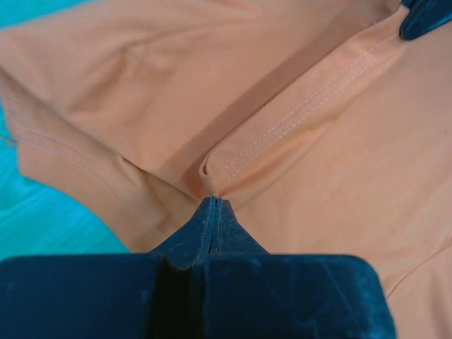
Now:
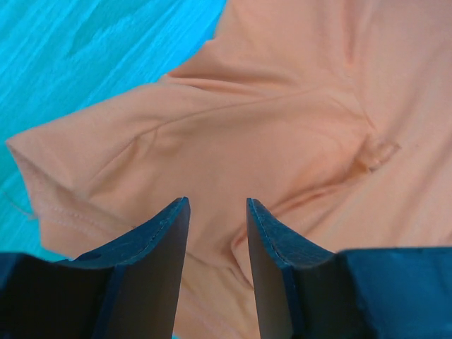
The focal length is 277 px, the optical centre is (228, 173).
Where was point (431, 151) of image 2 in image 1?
out of view
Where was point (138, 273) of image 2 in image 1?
on the gripper
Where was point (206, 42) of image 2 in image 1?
out of view
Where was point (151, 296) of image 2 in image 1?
on the gripper
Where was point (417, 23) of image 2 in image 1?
out of view
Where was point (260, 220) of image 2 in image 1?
on the gripper
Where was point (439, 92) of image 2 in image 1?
out of view
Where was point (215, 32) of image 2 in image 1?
out of view
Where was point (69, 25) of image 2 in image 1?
out of view
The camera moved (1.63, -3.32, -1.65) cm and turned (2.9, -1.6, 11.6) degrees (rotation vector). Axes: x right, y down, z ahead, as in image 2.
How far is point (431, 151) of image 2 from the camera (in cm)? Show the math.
Same point in image 1: out of view, so can't triangulate
Depth by eye ≈ 23.9 cm
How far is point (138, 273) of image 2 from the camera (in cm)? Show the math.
Same point in image 1: it moves with the camera, so can't triangulate
Depth by eye ≈ 6.6 cm
